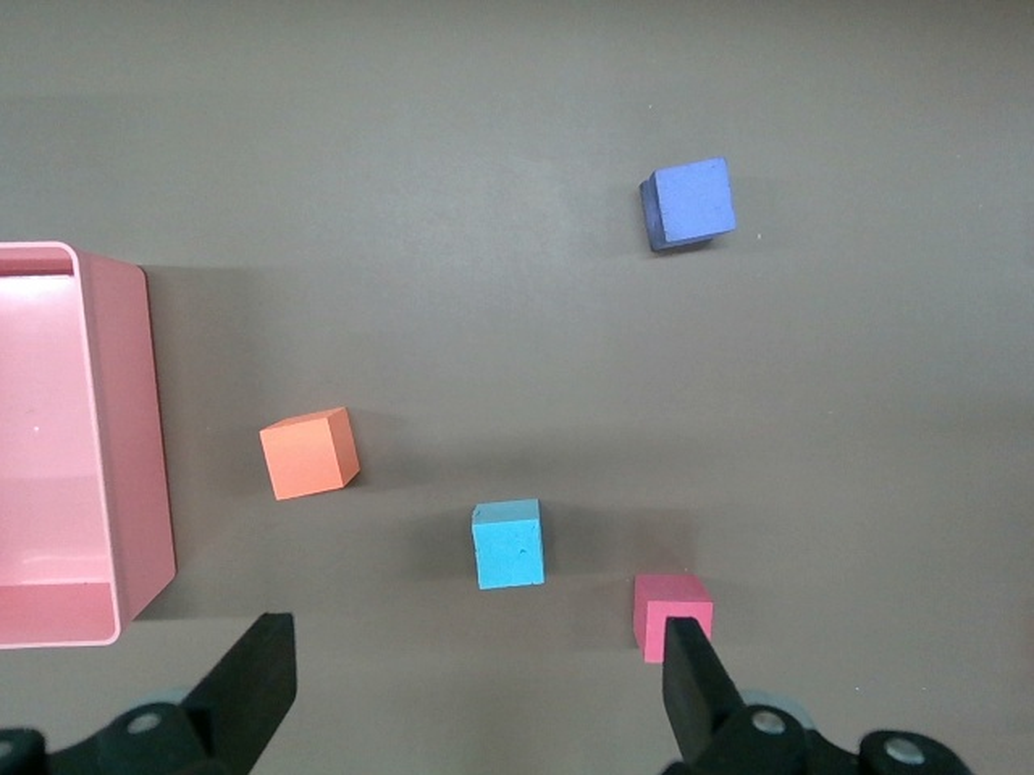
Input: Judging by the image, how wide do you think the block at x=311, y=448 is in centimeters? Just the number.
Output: 7.8
